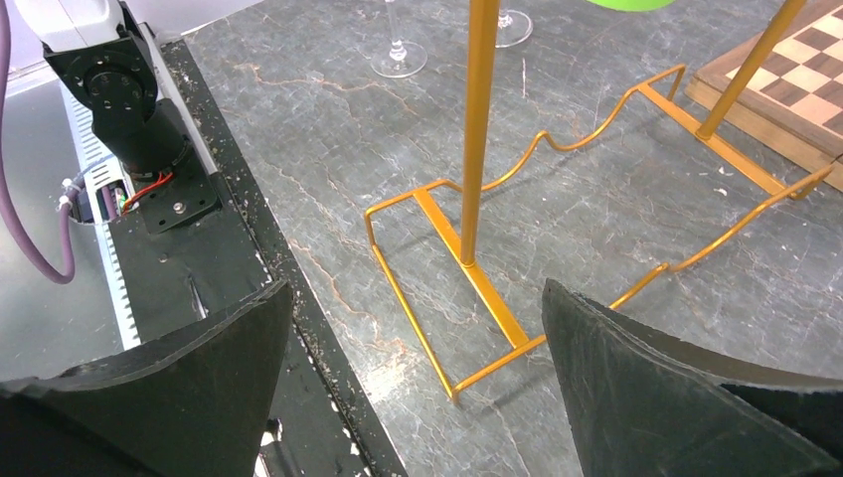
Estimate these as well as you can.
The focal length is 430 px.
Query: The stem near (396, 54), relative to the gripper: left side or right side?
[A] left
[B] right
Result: [A] left
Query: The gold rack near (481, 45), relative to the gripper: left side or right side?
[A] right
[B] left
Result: [A] right
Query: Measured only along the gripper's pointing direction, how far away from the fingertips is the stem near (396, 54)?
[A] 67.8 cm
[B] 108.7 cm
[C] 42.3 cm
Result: [C] 42.3 cm
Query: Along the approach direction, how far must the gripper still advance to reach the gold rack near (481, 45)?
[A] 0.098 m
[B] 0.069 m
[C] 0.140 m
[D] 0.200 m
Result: [B] 0.069 m
